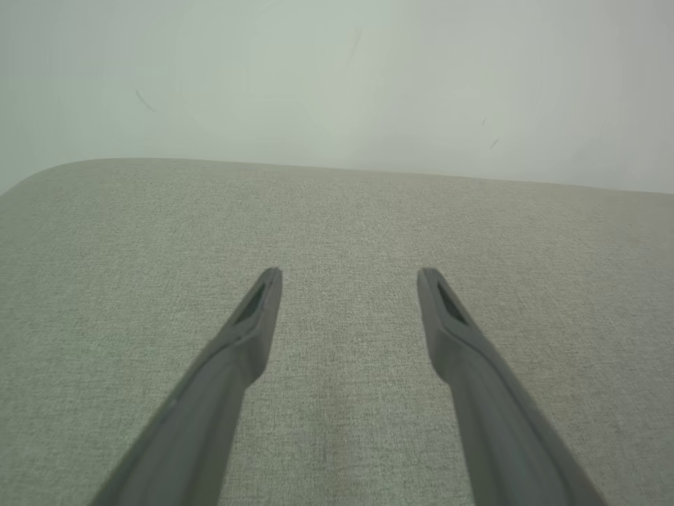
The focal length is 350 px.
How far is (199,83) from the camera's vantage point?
49.6cm

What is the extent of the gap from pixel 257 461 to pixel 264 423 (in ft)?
0.057

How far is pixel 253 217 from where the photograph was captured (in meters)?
0.309

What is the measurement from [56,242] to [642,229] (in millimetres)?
576

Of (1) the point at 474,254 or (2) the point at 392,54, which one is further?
(2) the point at 392,54

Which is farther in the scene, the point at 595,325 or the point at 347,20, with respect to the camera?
the point at 347,20

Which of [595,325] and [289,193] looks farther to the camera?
[289,193]

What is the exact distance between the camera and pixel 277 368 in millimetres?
201

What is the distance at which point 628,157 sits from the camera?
61.1cm

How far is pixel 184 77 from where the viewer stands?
490 mm

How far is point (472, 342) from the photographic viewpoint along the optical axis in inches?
2.96

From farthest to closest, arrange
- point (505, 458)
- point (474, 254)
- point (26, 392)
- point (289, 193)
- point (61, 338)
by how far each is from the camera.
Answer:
point (289, 193), point (474, 254), point (61, 338), point (26, 392), point (505, 458)

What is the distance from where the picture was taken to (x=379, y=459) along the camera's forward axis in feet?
0.565

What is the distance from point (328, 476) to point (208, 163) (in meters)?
0.367

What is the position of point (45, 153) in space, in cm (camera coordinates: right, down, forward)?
(-47.1, -16.1, 54.7)

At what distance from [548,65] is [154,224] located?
0.589 metres

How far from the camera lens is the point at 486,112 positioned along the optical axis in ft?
1.794

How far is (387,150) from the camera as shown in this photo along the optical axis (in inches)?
22.80

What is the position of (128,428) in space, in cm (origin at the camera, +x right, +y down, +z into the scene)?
(-10.4, 8.8, 17.3)

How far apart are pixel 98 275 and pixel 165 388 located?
11.2 centimetres

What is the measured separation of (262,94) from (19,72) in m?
0.345

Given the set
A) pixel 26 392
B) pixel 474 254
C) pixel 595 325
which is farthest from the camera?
pixel 474 254

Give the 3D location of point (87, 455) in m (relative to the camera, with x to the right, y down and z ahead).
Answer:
(-0.119, 0.097, 0.163)
